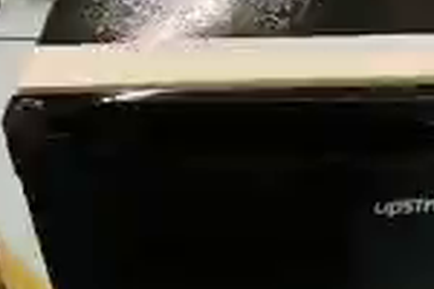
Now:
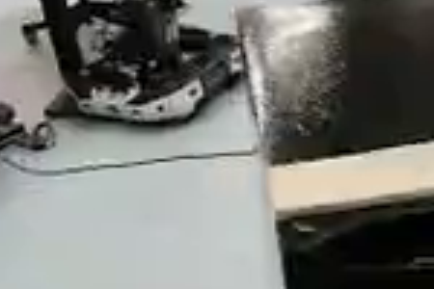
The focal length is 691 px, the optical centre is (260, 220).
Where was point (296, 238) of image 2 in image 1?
[24, 113]
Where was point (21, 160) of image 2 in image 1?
out of view
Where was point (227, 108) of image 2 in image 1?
out of view
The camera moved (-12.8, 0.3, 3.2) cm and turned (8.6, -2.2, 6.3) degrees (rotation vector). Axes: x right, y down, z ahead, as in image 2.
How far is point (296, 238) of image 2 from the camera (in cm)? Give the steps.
In image 1: (24, 113)
Lens distortion: small
Corrected for the turn = (24, 113) rotated by (-8.6, 2.2, -6.3) degrees = (51, 242)
Shift in x = 51 - 296 = -245 px
Pixels from centre = 51 - 260 = -209 px
Depth = (focal length * move right - pixels from centre * move ahead) / shift = (691 * (-12.8) - (-209) * 3.2) / (-245) = (-8844.8 - (-668.8)) / (-245) = -8176 / (-245) = 33.4 cm
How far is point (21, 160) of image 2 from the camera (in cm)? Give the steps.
In image 1: out of view, so can't triangulate
Estimated depth ≈ 225.9 cm
